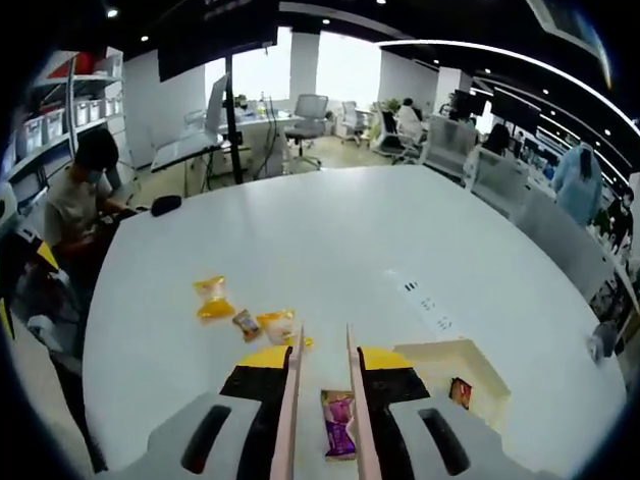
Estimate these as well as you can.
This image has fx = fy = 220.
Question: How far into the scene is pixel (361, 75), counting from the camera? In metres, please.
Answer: 3.924 metres

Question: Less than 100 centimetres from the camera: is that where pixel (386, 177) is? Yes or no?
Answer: yes

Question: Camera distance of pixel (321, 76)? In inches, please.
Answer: 145.4 inches

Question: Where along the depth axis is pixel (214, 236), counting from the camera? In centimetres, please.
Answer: 40.1 centimetres

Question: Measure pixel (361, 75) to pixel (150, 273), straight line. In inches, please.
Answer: 216.2 inches

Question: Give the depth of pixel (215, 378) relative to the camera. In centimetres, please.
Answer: 19.6 centimetres

